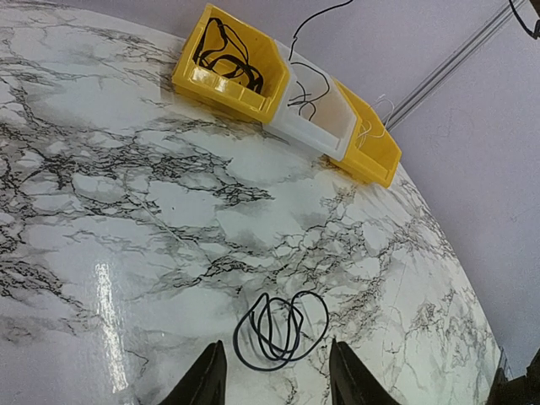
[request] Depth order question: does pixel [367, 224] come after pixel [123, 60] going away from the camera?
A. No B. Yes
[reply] B. Yes
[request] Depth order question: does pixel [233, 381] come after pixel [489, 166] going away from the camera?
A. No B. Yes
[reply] A. No
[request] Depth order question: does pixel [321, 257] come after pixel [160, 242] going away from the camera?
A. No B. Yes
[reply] B. Yes
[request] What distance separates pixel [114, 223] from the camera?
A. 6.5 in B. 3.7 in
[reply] A. 6.5 in
